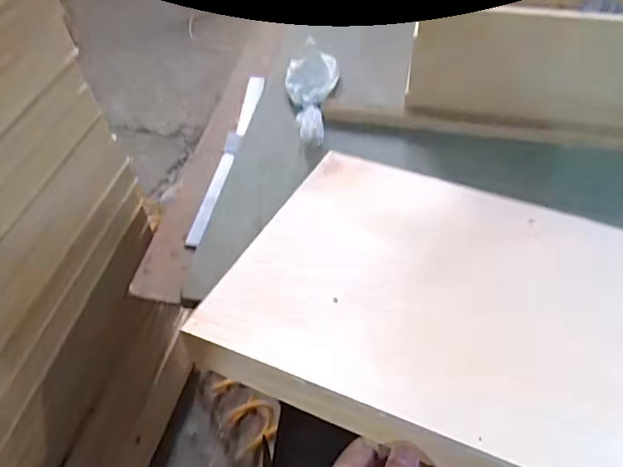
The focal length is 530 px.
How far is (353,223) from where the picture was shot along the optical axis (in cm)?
44.0

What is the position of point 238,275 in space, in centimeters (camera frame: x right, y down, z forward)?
(-5.2, 3.0, 37.7)

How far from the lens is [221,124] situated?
0.596 meters

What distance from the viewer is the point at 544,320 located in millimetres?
389

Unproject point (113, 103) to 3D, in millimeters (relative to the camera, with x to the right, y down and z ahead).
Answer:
(-496, -327, 1337)

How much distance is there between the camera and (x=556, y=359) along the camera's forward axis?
1.213 feet

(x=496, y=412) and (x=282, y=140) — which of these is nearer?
(x=496, y=412)

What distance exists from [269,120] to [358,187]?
177mm

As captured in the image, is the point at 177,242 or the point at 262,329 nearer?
the point at 262,329

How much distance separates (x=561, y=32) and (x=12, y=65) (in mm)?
506

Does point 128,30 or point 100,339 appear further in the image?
point 128,30

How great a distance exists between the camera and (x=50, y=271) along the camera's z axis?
48.3cm

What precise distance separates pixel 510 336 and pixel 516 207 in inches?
4.62

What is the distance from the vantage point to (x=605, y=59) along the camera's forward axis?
0.520m

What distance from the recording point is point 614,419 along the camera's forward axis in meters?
0.333

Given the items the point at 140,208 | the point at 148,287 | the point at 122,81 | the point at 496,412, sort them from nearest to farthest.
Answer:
the point at 496,412 < the point at 148,287 < the point at 140,208 < the point at 122,81

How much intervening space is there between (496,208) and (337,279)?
0.505 ft

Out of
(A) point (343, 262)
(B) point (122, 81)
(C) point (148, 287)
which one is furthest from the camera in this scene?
(B) point (122, 81)

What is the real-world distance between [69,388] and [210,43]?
1176mm

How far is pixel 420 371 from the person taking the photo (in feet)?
1.237

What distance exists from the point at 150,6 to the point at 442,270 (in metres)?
1.457

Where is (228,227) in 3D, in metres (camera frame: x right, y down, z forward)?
(-0.079, -0.006, 0.506)

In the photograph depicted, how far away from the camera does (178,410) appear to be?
85.4cm
